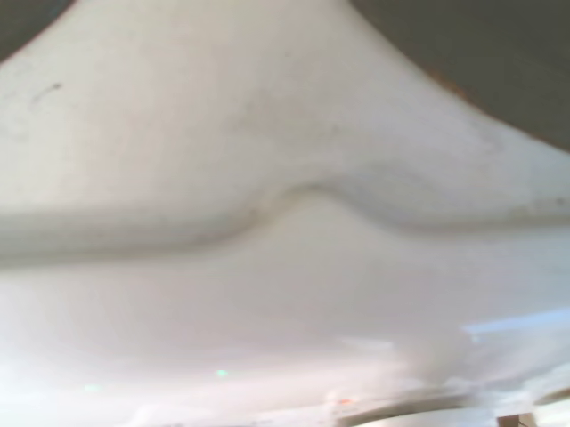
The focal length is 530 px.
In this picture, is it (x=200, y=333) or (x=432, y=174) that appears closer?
(x=200, y=333)

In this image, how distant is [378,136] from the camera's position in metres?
0.12

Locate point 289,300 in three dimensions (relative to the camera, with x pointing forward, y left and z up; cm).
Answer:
(10.0, 0.1, -1.6)

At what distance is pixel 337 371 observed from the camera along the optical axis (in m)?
0.11

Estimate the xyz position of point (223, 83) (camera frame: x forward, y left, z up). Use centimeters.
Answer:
(11.2, 1.5, 2.8)

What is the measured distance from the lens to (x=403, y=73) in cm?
11.9

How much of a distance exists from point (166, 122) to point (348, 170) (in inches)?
1.56

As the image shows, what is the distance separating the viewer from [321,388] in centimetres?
11.4

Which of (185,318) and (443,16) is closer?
(185,318)

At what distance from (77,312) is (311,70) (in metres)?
0.07

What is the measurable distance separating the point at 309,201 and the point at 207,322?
3.0cm

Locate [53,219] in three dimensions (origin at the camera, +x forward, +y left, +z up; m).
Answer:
(0.105, 0.046, -0.001)

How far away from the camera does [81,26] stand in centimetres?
10.8

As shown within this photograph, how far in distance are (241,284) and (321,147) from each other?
3.5cm

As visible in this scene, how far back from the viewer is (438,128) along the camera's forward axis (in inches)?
4.72

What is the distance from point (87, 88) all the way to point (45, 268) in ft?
0.12

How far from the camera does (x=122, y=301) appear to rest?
0.10 m

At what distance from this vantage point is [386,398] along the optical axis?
0.452ft

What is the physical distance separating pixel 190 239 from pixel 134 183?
16 mm

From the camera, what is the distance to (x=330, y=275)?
0.10 m

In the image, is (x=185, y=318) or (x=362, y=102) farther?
(x=362, y=102)
